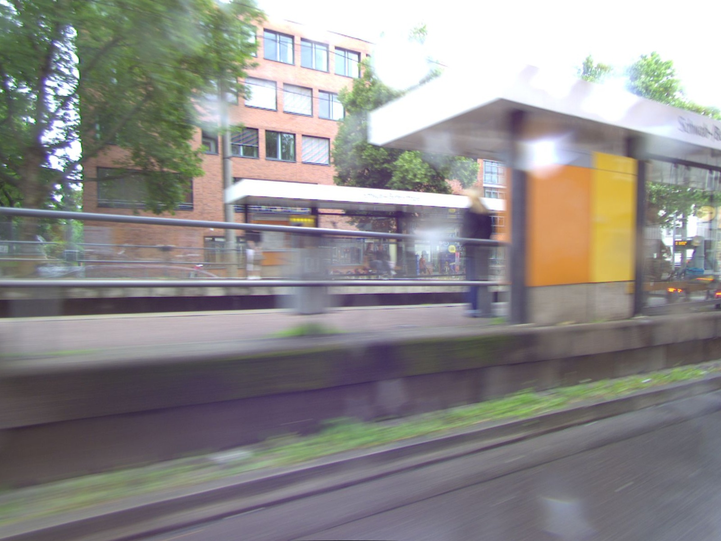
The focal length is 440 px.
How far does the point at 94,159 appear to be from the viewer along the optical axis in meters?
24.9

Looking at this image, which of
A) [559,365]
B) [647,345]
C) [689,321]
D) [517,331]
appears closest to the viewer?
[517,331]

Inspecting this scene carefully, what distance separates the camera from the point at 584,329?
540 centimetres

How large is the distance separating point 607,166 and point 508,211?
1758 mm

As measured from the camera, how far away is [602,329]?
5.53 meters

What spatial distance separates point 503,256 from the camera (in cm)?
506

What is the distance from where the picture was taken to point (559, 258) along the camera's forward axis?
17.5ft

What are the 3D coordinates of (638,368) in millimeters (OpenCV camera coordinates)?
(3803, 1285, 6170)

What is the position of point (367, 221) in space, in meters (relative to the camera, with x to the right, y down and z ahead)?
(0.37, -2.54, 24.03)

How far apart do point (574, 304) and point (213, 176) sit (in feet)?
87.2

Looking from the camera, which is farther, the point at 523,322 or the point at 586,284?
the point at 586,284

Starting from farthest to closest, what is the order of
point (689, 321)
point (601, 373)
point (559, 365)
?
point (689, 321) > point (601, 373) > point (559, 365)

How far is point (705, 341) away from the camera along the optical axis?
22.5ft

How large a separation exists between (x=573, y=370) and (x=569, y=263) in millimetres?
1259

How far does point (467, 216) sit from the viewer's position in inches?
217

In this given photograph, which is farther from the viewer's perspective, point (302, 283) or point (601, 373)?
point (601, 373)

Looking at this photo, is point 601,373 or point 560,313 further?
point 601,373

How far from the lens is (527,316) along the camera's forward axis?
5043 millimetres

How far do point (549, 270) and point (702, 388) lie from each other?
9.09 ft

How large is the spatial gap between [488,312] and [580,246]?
4.39 ft

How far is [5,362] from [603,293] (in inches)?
248

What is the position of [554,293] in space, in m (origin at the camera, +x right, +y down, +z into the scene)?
(2.27, 0.26, 5.25)

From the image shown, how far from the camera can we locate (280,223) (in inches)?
558
